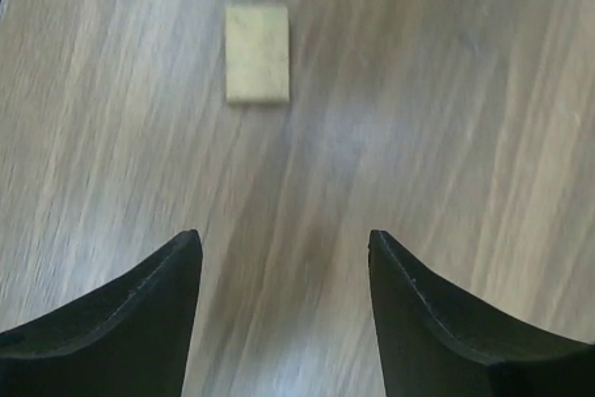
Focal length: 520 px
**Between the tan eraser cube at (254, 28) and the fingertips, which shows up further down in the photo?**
The fingertips.

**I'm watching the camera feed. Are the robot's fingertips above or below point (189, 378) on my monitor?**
Above.

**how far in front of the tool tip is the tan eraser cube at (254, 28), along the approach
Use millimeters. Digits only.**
70

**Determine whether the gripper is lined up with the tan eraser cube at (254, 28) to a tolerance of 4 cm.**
Yes.

